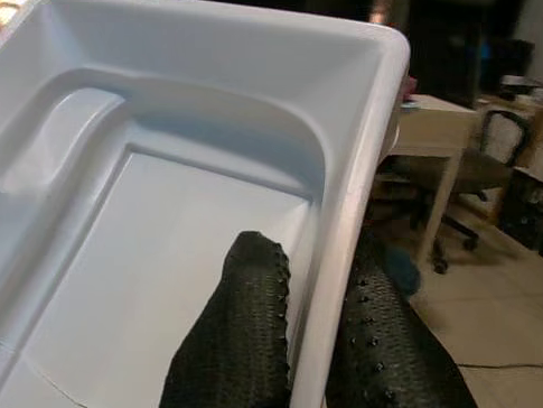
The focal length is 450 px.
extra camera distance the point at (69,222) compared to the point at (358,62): 1 inch.
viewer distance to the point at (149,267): 5 inches.
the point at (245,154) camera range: 5 inches.
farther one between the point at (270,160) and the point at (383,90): The point at (270,160).
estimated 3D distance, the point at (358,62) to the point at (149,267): 3 inches.
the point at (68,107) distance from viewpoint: 6 inches.
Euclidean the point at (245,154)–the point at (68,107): 2 inches.
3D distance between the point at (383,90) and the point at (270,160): 2 inches.
